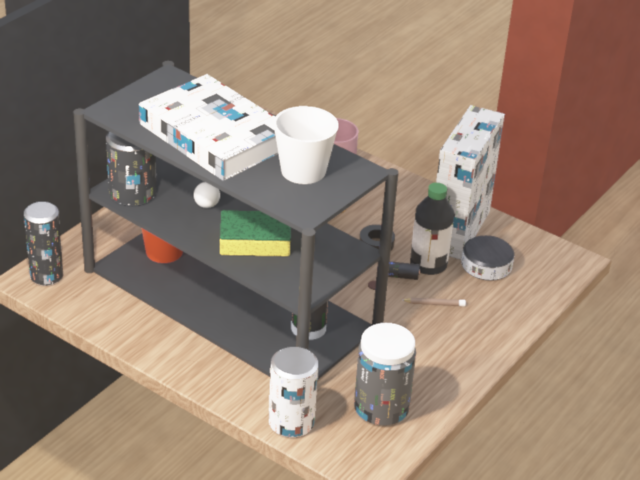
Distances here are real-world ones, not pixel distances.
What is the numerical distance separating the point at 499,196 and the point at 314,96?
2.751 ft

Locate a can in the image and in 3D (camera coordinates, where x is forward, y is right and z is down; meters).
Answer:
(293,391), at (1.979, -0.037, 0.210)

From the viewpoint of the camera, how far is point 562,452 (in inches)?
116.34

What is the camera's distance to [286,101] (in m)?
3.979

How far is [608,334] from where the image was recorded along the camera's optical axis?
3258 mm

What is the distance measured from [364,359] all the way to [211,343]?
11.57 inches

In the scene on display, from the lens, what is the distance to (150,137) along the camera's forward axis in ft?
6.844

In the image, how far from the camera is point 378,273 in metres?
2.154

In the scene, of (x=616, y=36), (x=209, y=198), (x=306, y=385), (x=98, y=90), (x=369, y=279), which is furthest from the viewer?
(x=616, y=36)

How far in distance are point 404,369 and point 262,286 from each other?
0.786ft

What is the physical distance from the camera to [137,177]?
2163 mm

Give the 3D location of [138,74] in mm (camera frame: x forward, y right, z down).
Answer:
(2691, -343, -313)

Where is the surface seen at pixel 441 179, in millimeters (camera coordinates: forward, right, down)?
(2309, 197, -98)

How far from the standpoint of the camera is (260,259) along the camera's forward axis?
211.0cm

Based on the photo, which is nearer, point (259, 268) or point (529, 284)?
point (259, 268)

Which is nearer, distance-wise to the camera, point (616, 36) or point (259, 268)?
point (259, 268)

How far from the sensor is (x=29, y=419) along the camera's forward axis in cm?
284.8

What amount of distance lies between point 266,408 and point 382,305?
0.251 m
